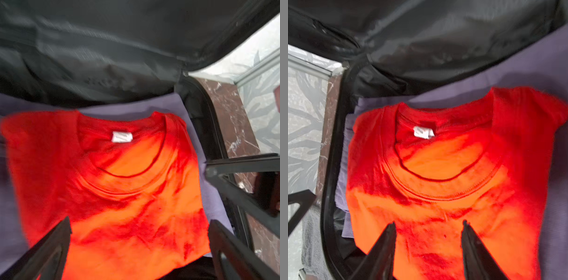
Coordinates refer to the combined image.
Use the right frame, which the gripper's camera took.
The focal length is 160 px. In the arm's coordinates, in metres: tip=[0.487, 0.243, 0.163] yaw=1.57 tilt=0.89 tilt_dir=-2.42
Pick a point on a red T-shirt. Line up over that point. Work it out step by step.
Red T-shirt: at (450, 205)
Going straight down, the gripper lands at: (473, 206)
Offset right in the picture ≈ -0.027 m
Offset up in the picture ≈ -0.003 m
Picture right, in the arm's axes = (cos(yaw), sin(yaw)) = (cos(1.57), sin(1.57)) = (0.001, 1.000)
Picture up, in the arm's axes = (-sin(yaw), cos(yaw)) = (-1.000, 0.001)
Move = offset right * picture right + offset up * picture up = -0.027 * (0.001, 1.000) + (-0.003) * (-1.000, 0.001) = (0.003, -0.027) m
Goal = tip + move = (0.487, 0.243) + (0.003, -0.027) = (0.490, 0.216) m
Length of the move = sqrt(0.003^2 + (-0.027)^2) = 0.027 m
Lined up to begin with (within 0.02 m)? 0.027 >= 0.02, so no
